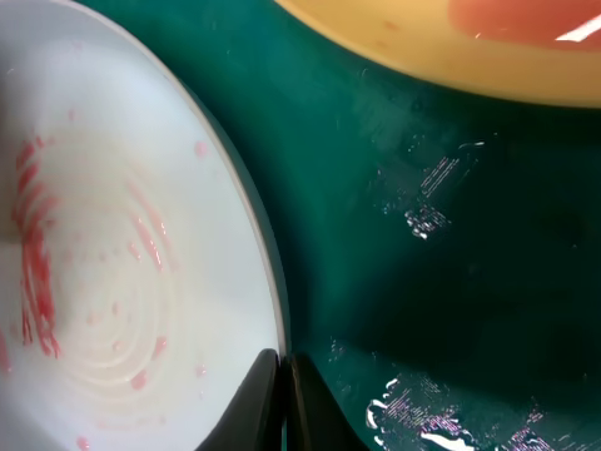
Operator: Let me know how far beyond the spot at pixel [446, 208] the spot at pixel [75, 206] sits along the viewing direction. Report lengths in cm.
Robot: 5.6
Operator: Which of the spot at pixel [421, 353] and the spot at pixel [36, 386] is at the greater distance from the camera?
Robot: spot at pixel [36, 386]
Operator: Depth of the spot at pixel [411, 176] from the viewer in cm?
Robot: 9.4
